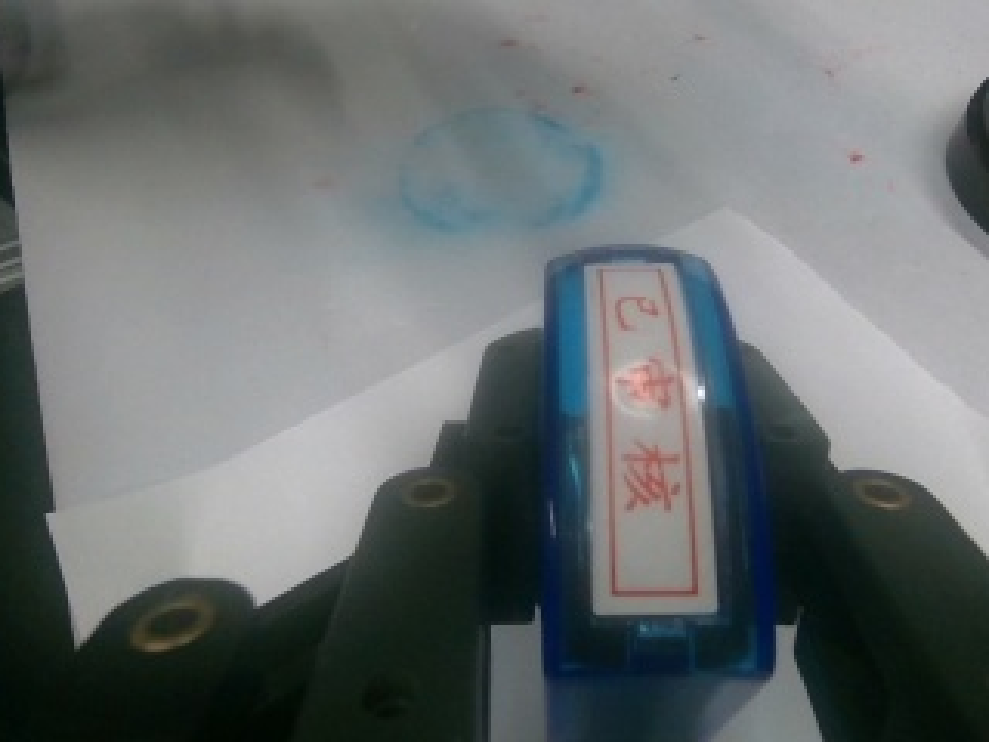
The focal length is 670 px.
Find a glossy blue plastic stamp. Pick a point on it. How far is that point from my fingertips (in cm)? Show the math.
Where the fingertips would meet: pixel (614, 409), depth: about 11.2 cm
Glossy blue plastic stamp: pixel (656, 604), depth: about 7.2 cm
Forward = object depth - fingertip depth = 7.2 - 11.2 = -4.0 cm
Right of the fingertips: about 0.1 cm
Down from the fingertips: about 1.9 cm
Straight-line distance = sqrt(forward^2 + right^2 + down^2) = sqrt((-4.0)^2 + 0.1^2 + 1.9^2) = 4.4 cm
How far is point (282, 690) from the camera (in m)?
0.062
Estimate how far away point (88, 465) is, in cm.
12.1
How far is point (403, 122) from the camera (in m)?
0.172
